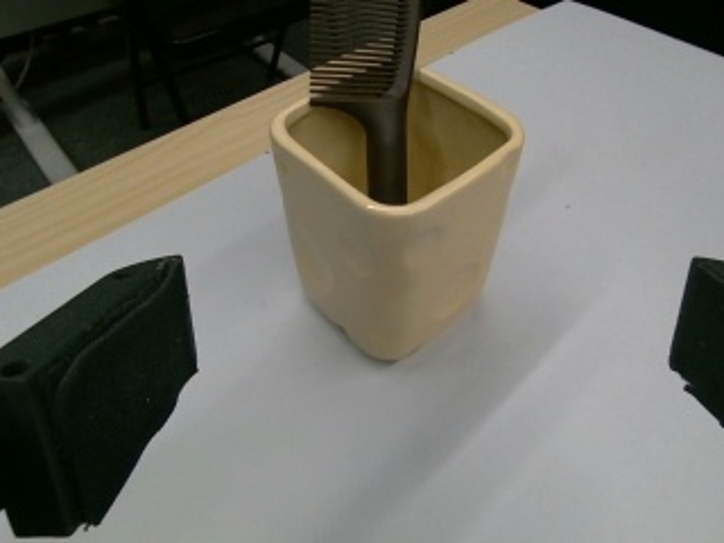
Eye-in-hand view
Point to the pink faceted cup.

No pink faceted cup in view, so I can't say.

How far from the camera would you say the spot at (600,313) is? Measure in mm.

Approximately 264 millimeters.

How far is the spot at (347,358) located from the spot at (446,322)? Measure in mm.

It's about 54 millimeters.

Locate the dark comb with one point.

(365,69)

